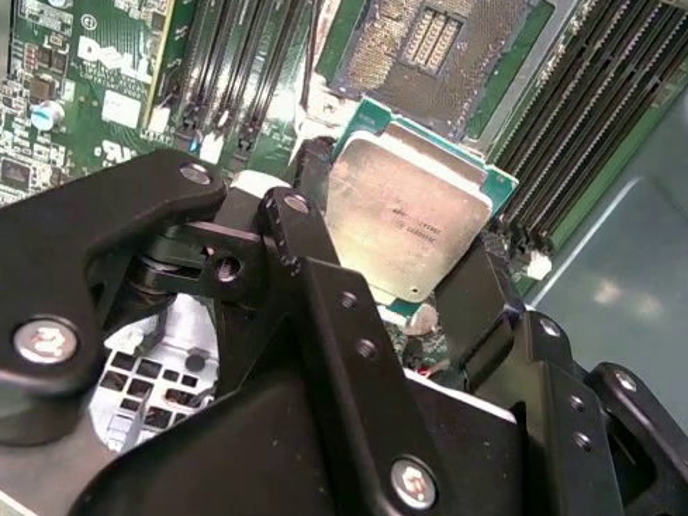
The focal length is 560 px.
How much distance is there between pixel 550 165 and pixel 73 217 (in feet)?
0.585

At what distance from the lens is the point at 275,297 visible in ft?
0.328

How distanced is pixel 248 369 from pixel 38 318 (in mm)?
42

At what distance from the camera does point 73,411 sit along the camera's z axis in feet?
0.208

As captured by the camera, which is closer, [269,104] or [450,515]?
[450,515]

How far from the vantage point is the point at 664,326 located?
0.171 m

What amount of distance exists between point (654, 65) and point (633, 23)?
18 mm

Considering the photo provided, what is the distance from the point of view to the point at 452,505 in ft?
0.209

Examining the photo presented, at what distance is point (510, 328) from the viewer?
4.97 inches

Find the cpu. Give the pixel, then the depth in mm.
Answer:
(415, 196), 142 mm

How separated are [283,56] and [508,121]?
0.084 metres

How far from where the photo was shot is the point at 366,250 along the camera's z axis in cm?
14.9

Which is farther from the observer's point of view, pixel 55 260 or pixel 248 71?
pixel 248 71

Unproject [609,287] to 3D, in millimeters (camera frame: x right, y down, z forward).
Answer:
(98, 11, 203)

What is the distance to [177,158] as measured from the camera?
11.0cm

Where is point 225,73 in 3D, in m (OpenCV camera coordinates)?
(-0.041, -0.065, 0.194)

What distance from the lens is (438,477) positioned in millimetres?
66

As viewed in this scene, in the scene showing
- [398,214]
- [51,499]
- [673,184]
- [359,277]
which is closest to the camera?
[51,499]
